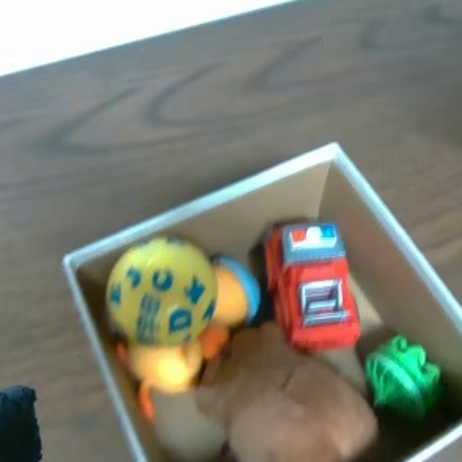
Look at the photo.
The brown plush toy at (291, 412) is where the round green spoked toy at (403, 374) has to end up. Which way does it move, left or right?
Answer:
Left
With the yellow lettered ball as the goal, is the required motion of the brown plush toy at (291, 412) to the left or to the right in the image?
Answer:
Left
If we moved the box at (315, 187) instead of the camera, which way sideways would it need to go to be horizontally centred in the photo?
Answer:
Left
